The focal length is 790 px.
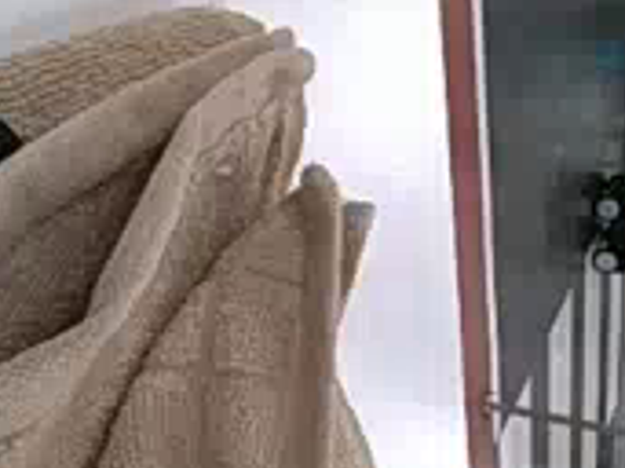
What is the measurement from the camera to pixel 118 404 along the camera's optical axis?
0.192m

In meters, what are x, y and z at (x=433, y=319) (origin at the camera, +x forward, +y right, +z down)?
(0.509, 0.078, 0.056)

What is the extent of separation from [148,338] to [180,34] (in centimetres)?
9.8

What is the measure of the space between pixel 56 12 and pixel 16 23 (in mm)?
15

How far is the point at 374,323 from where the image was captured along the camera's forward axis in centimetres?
43.4

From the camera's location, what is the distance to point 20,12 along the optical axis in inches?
8.67

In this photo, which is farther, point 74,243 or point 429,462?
point 429,462

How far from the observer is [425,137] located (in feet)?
1.508

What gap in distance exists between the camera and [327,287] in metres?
0.218

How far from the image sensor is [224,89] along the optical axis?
0.213 meters

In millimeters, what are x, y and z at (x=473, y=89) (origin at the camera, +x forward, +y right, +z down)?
(2764, 559, -501)

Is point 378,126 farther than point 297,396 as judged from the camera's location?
Yes

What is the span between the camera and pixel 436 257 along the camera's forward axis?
1.637 feet

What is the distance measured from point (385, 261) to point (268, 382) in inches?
9.14

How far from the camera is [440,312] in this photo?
51.8 centimetres

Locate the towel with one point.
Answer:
(184, 425)

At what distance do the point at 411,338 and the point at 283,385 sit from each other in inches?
11.16
